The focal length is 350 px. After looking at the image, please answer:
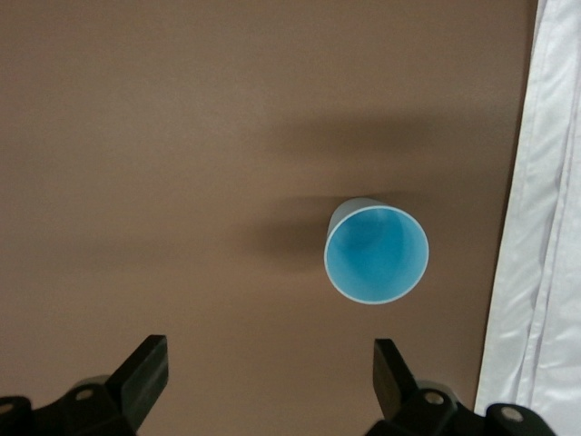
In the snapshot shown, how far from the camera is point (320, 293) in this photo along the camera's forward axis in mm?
357

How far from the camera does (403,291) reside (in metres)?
0.27

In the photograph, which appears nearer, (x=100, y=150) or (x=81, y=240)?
(x=100, y=150)

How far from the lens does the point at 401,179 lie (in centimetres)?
32.5

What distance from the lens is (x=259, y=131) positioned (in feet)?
1.04

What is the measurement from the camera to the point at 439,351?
369mm

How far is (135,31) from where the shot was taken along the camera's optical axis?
0.30 m

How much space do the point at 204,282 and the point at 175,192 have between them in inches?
3.76

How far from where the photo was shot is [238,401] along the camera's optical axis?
0.39 m

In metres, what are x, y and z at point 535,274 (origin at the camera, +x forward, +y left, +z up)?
(0.343, -0.238, -0.052)

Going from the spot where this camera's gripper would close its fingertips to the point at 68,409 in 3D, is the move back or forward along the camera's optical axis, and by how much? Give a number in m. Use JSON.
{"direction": "back", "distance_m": 0.066}

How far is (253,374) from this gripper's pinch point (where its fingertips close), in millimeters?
244

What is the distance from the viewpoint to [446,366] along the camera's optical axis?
37.4cm

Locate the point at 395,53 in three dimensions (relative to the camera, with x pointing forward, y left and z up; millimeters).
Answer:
(298, -87, 144)

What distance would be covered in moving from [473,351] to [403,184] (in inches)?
7.77

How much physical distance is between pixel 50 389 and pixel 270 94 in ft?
1.32

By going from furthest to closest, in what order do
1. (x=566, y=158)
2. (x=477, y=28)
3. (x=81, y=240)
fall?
(x=81, y=240), (x=566, y=158), (x=477, y=28)

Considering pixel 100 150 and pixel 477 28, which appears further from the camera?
pixel 100 150

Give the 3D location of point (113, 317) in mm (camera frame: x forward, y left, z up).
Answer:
(369, 190, -101)

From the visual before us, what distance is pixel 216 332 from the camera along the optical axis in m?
0.37

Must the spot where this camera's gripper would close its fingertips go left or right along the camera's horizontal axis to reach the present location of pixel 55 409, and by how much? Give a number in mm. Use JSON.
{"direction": "left", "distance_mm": 60}

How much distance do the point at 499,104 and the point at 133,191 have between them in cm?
34.2

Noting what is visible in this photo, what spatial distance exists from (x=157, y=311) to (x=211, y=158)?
6.72 inches

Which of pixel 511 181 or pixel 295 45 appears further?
pixel 511 181

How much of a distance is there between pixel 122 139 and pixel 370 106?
228 mm

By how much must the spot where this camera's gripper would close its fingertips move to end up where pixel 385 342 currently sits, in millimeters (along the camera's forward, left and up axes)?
(-21, -48, 13)

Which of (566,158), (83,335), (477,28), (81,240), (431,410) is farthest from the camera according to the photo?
(83,335)
